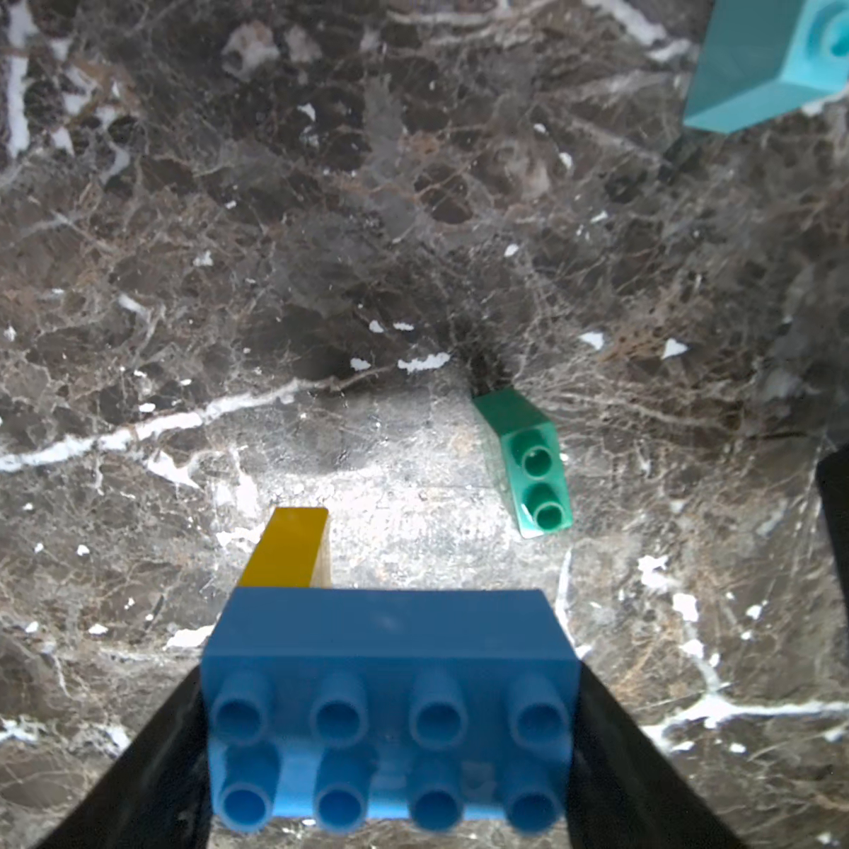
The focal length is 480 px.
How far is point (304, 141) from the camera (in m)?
0.15
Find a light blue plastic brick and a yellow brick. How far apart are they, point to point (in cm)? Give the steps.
Light blue plastic brick: at (391, 702), depth ≈ 7.9 cm
Yellow brick: at (287, 561), depth ≈ 11.2 cm
Gap in the image plane ≈ 2.6 cm
Depth gap = 11.2 - 7.9 = 3.3 cm
Straight-line distance = √(gap in the image plane² + depth gap²) = √(2.6² + 3.3²) = 4.2 cm
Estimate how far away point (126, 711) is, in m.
0.20
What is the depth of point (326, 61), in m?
0.14
